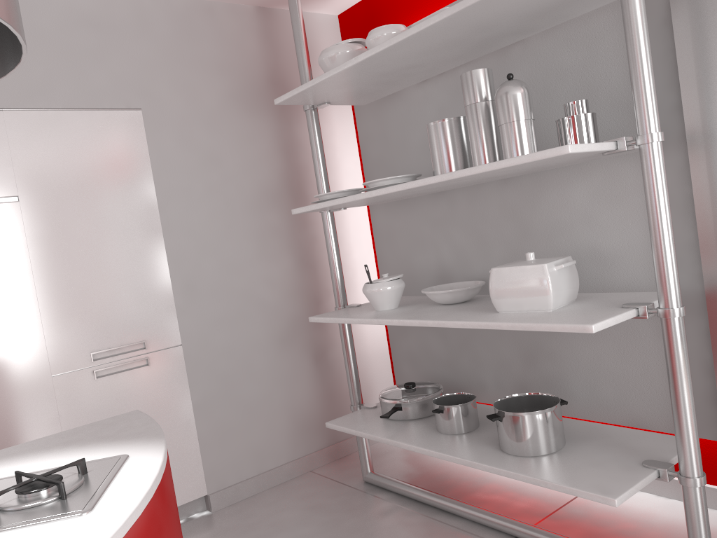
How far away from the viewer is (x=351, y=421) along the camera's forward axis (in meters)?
2.91

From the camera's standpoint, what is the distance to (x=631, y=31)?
5.81ft

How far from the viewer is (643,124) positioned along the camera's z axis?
1786 mm

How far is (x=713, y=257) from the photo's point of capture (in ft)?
6.40

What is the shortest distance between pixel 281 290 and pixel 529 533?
1766 mm

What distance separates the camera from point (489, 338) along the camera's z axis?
9.27ft

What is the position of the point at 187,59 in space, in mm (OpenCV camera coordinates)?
(-875, -1071, 3173)

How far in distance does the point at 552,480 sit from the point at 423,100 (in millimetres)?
1773

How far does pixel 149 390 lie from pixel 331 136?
5.80 feet

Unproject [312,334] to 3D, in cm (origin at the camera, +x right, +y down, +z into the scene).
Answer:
(-26, 37, 356)

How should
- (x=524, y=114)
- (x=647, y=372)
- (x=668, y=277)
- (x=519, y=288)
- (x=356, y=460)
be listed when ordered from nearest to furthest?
(x=668, y=277)
(x=524, y=114)
(x=519, y=288)
(x=647, y=372)
(x=356, y=460)

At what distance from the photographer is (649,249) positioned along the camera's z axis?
2.18 metres

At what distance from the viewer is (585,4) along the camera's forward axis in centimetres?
208

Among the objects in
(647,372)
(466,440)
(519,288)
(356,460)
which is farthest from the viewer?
(356,460)

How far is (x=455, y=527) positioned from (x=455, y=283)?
1.03 m

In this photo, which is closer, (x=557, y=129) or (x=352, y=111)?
(x=557, y=129)

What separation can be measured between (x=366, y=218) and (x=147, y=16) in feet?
5.35

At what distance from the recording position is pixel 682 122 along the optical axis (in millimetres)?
2029

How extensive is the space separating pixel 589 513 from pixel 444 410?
74cm

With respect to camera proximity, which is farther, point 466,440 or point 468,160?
point 466,440

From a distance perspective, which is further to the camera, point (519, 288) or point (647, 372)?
point (647, 372)

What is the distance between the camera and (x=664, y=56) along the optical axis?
2.04 metres

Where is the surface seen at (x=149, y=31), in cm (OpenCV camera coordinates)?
(-103, -117, 306)
